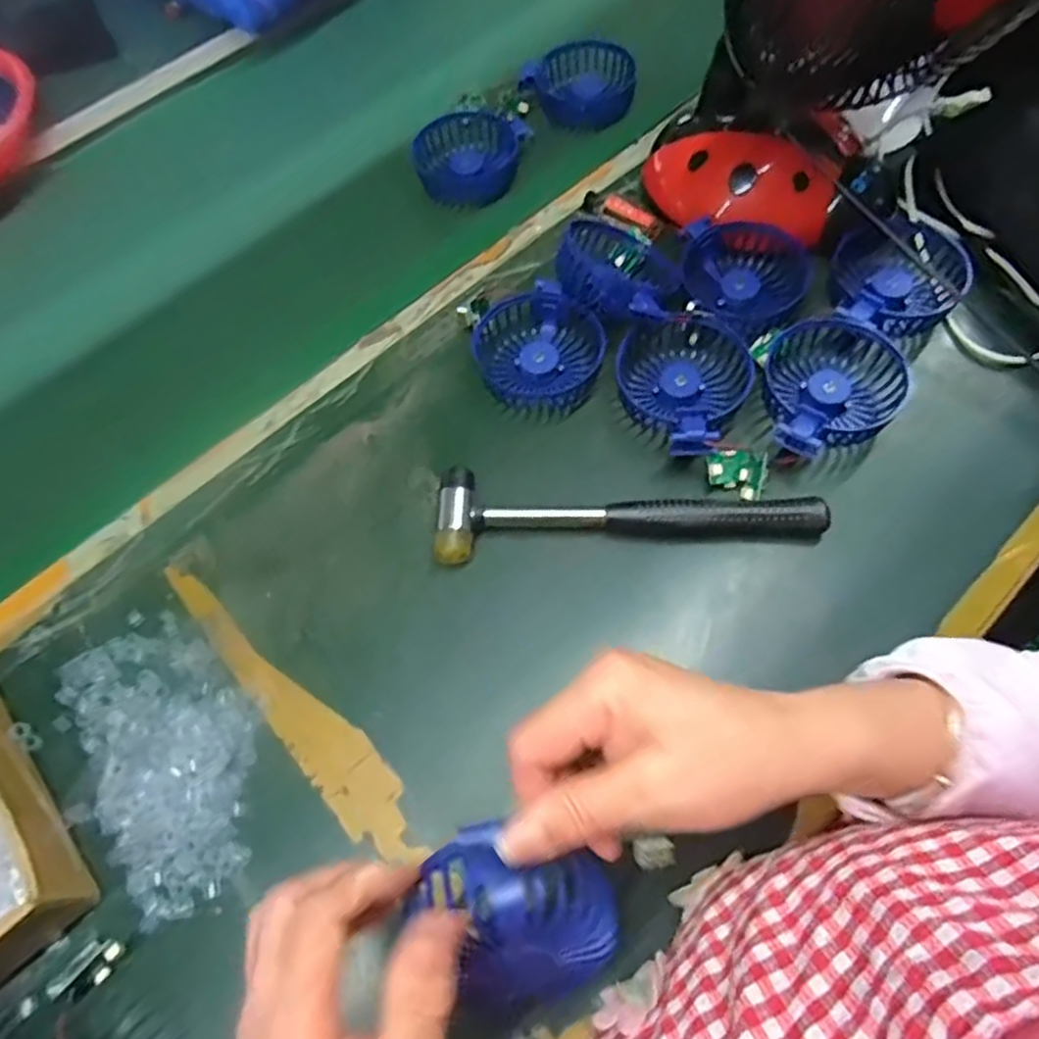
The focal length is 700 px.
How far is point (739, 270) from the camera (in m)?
0.50
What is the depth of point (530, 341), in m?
0.49
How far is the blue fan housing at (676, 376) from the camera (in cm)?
48.7
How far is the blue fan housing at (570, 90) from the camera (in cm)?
66.5
